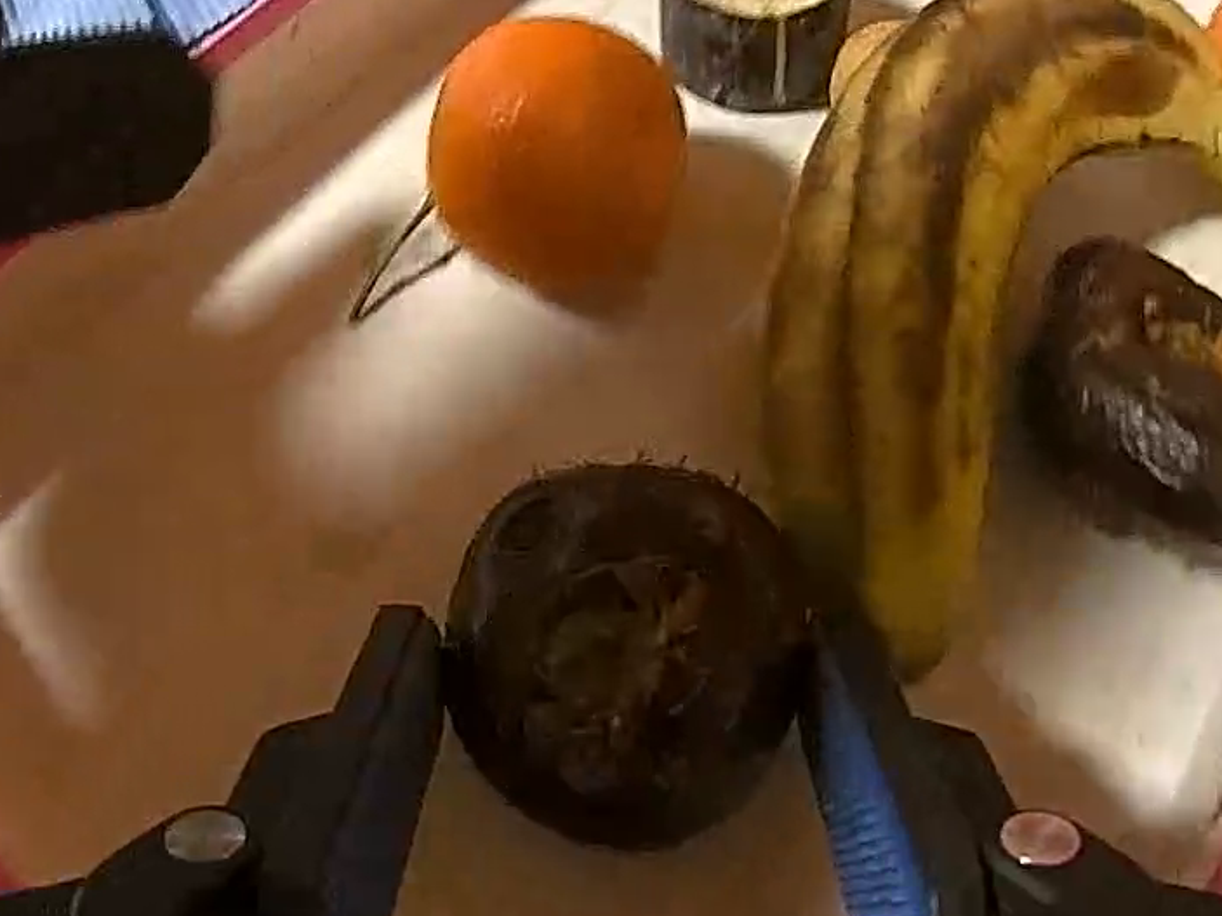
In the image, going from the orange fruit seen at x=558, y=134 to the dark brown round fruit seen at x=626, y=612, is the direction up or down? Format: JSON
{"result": "down"}
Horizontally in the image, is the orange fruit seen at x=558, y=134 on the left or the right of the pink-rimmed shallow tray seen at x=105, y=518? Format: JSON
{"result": "right"}
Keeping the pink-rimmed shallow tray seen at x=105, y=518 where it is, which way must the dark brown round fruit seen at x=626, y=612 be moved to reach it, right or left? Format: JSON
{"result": "left"}
